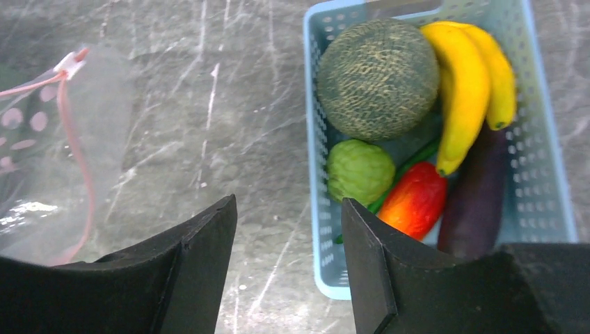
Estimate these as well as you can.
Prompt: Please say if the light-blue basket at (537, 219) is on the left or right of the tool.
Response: right

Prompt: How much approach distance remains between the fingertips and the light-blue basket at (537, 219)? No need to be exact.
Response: The light-blue basket at (537, 219): 6cm.

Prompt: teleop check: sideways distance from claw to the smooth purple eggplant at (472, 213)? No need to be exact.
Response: Around 16cm right.

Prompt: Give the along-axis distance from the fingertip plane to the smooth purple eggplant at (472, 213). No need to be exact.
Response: Estimated 6cm.

